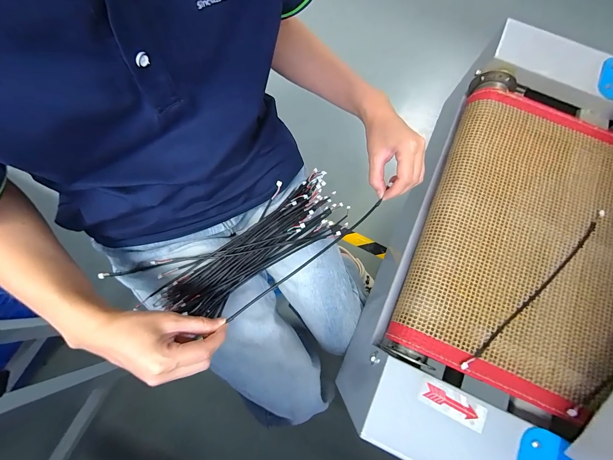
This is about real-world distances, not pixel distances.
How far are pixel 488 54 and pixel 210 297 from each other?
1.853 ft

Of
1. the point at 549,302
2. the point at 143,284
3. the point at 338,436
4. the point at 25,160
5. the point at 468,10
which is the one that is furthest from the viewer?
the point at 468,10

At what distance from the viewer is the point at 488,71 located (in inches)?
16.69

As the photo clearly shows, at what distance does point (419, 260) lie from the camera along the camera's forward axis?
0.35 metres

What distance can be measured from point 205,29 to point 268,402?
46.4 centimetres

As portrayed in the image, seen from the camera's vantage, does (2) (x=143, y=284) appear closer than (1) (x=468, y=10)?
Yes

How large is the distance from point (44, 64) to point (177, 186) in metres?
0.14

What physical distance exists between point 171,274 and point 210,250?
60mm

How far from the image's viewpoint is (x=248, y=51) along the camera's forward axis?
26.2 cm

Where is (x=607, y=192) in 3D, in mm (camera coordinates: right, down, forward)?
(403, -50, 359)

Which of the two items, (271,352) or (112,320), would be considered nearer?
(112,320)

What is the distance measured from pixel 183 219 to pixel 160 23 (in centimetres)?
20.3

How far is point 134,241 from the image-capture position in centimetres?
35.4

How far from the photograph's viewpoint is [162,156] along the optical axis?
0.907 feet

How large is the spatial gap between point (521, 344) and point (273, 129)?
42.1 cm

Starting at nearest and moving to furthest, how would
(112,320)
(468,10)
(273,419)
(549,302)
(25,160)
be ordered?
(25,160) → (112,320) → (549,302) → (273,419) → (468,10)

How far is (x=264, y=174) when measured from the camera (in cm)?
38.6

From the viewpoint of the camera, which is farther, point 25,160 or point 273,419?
point 273,419

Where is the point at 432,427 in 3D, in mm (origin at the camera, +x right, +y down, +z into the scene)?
(130, 204, 277)

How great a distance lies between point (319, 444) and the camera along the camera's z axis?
0.82m

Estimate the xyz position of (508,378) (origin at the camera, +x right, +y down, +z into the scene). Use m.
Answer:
(0.228, 0.167, 0.303)

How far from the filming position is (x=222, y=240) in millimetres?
405

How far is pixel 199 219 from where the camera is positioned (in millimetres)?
353
